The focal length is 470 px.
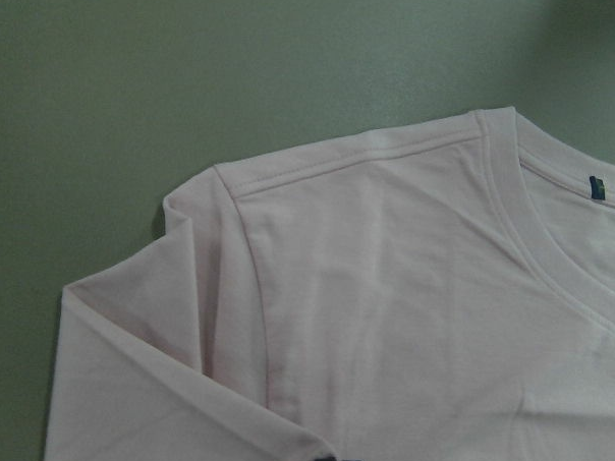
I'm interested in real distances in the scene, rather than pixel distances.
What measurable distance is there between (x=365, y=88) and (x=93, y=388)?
0.172 m

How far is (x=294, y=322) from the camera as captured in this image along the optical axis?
19.0cm

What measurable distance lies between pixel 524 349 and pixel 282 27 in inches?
7.30

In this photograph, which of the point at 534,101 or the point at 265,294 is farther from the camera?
the point at 534,101

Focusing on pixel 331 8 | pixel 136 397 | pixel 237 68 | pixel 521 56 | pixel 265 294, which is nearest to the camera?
pixel 136 397

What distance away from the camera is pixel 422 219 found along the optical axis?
216 mm

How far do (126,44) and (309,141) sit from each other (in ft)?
0.289

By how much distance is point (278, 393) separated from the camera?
0.182 meters

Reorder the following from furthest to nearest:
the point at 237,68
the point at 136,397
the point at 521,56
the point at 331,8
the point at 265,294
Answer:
the point at 521,56
the point at 331,8
the point at 237,68
the point at 265,294
the point at 136,397

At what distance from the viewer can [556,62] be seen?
262 mm

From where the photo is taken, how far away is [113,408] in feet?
0.547

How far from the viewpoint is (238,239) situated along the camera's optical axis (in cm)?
19.3

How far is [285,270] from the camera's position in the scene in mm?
194

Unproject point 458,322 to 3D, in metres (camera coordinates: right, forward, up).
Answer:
(0.066, 0.208, -0.040)

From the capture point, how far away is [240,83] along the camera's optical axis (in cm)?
21.2

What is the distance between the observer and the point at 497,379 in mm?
206

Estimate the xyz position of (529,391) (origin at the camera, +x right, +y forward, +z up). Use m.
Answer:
(0.098, 0.208, -0.071)

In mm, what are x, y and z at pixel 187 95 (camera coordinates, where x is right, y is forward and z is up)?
(-51, 204, 58)

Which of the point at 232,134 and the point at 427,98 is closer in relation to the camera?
the point at 232,134

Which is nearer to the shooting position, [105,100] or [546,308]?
[105,100]

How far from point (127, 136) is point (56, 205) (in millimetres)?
38

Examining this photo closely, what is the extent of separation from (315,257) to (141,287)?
70 mm

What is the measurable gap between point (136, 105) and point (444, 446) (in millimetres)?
189
